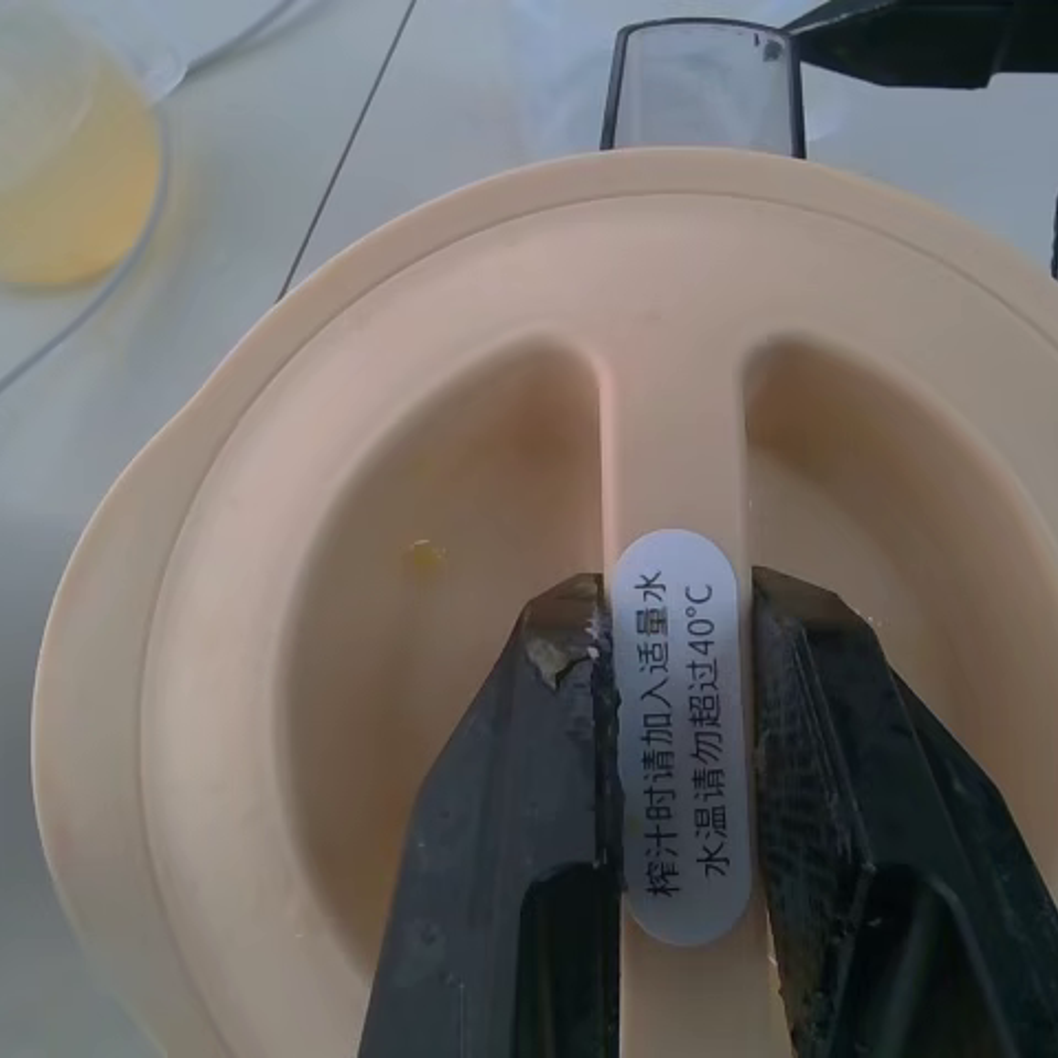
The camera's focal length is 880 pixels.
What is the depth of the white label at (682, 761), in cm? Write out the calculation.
True span ≈ 4.1 cm
Opposite edges: (671, 529), (691, 943)
Span in pixels = √((691 − 671)² + (943 − 529)²) = 414 px
Distance from the camera = focal length × true span ÷ span in pixels = 880 × 4.1 ÷ 414 = 8.7 cm
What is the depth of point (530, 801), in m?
0.064
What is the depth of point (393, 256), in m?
0.109
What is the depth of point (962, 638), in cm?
10.8
